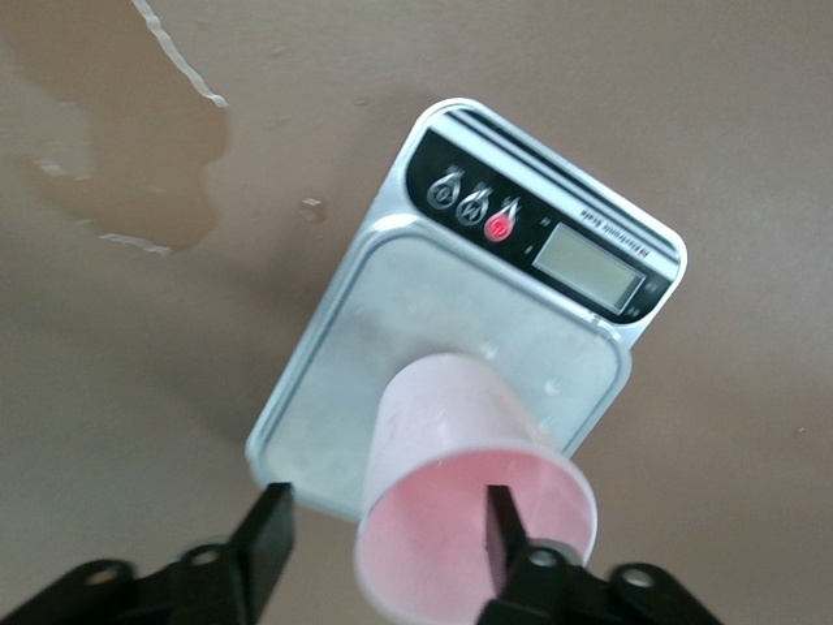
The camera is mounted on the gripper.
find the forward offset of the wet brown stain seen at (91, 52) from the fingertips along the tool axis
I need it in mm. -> Roughly 51 mm.
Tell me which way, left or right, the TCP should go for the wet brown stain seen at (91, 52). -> I'd say left.
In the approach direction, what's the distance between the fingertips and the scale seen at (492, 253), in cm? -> Roughly 6.8 cm.
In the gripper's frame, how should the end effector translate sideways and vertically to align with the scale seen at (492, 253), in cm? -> Aligning the claw with the scale seen at (492, 253) in the gripper's frame takes 4.2 cm to the right and 8.5 cm up.
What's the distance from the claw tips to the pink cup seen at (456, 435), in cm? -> It measures 3.3 cm.
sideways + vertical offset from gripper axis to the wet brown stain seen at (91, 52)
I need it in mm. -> You'd move 122 mm to the left and 165 mm up.
